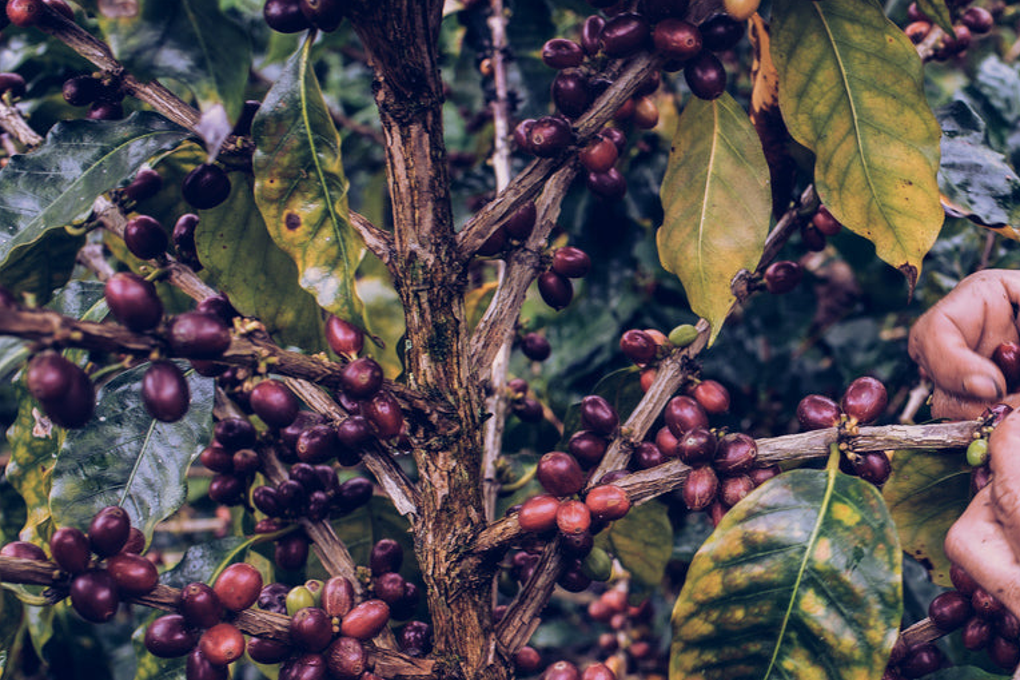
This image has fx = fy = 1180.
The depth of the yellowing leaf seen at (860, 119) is 35 centimeters.
